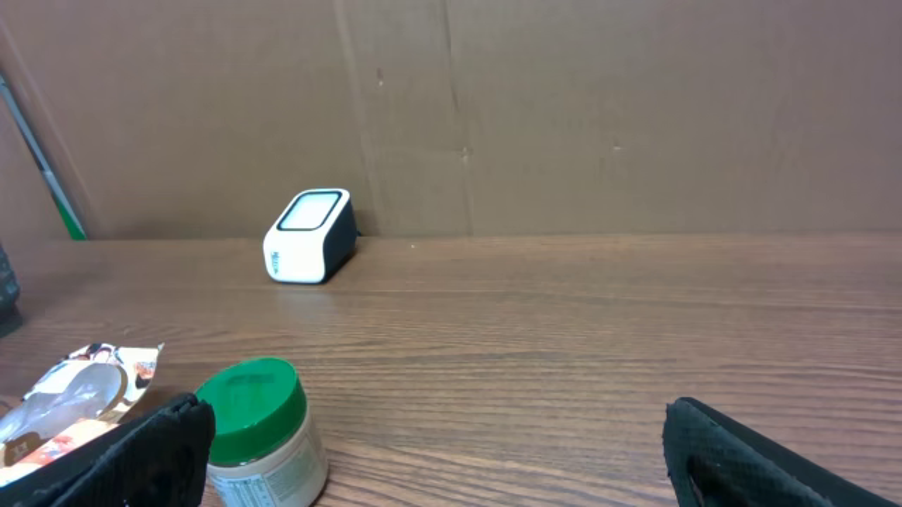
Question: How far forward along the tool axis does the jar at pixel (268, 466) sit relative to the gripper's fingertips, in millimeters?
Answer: roughly 113 millimeters

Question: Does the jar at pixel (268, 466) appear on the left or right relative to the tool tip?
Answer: left

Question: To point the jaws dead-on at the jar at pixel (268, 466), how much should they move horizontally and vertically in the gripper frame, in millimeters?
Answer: 103 millimeters to the left, then 149 millimeters down

